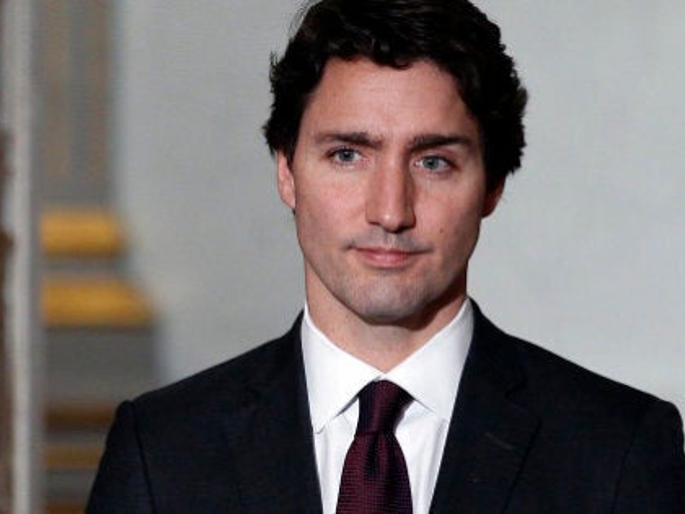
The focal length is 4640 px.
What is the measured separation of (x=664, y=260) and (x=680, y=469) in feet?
20.7

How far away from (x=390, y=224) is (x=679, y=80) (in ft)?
21.6

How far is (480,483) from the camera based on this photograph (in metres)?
3.81

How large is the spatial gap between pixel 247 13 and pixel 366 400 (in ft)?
21.3

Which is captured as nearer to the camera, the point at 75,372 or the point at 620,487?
the point at 620,487

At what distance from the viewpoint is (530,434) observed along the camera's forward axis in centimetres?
391

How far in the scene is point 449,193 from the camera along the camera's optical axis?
12.3 ft

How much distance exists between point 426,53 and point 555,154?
251 inches

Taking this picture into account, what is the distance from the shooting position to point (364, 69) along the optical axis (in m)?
3.80

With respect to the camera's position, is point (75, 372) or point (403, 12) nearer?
point (403, 12)

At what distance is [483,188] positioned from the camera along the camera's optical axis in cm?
383

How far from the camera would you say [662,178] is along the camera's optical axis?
10202 mm

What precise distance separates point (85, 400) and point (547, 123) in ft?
3.94

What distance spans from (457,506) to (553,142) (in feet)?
21.0

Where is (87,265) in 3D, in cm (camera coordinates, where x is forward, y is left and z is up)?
(1038, 57, -2)

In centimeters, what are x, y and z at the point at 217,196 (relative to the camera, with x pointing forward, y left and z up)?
(1031, 28, 13)

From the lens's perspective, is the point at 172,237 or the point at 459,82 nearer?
the point at 459,82

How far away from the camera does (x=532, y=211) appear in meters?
10.2

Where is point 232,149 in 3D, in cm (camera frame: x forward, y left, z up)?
(1028, 24, 24)

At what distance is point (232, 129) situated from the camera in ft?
33.7

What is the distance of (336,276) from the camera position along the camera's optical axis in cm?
377
